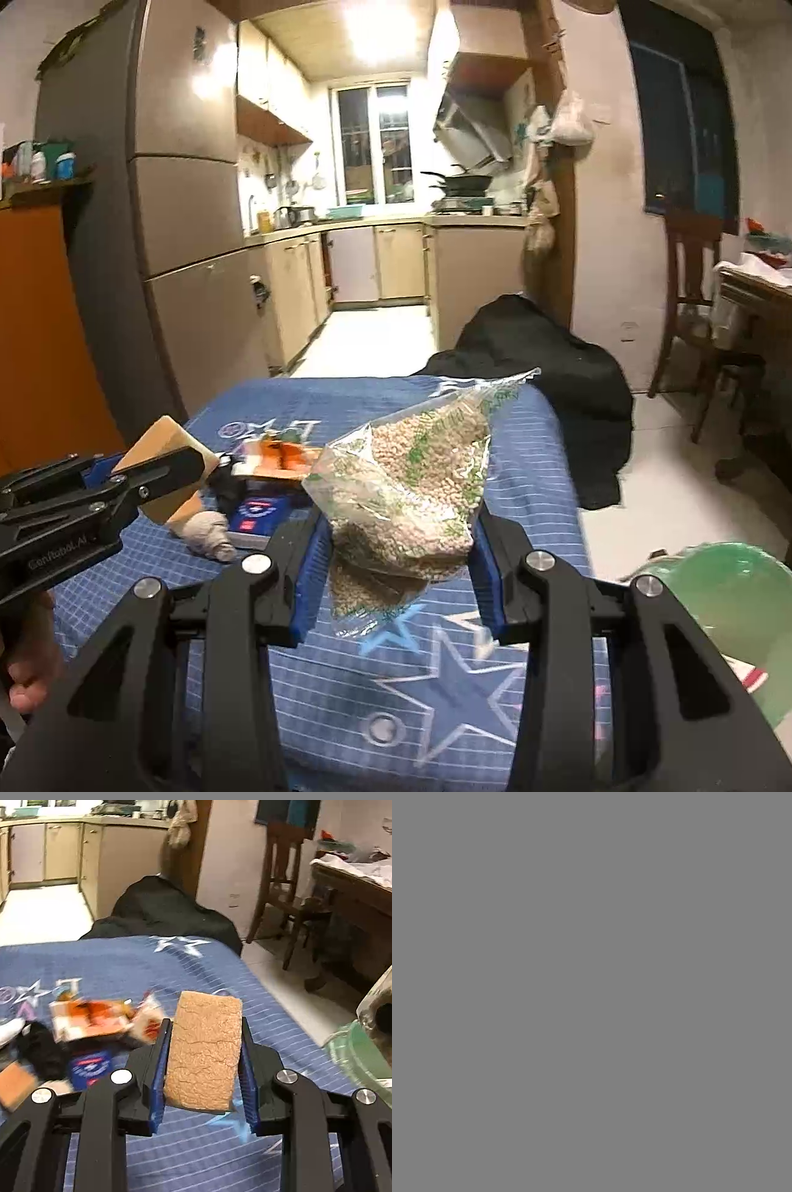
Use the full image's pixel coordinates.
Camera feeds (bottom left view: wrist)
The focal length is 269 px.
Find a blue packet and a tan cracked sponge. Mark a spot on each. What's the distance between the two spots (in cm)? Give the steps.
Blue packet: at (91, 1068), depth ≈ 26.3 cm
Tan cracked sponge: at (203, 1048), depth ≈ 9.8 cm
Gap in the image plane ≈ 15.3 cm
Depth gap = 26.3 − 9.8 = 16.5 cm
Total distance = √(gap in the image plane² + depth gap²) = √(15.3² + 16.5²) = 22.5 cm
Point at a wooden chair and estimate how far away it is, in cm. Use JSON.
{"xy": [283, 896], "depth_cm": 185.2}
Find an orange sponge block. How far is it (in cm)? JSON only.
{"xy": [10, 1085], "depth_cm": 21.1}
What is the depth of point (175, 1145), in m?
0.229
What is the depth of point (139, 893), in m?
1.515
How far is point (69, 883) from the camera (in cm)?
282.9
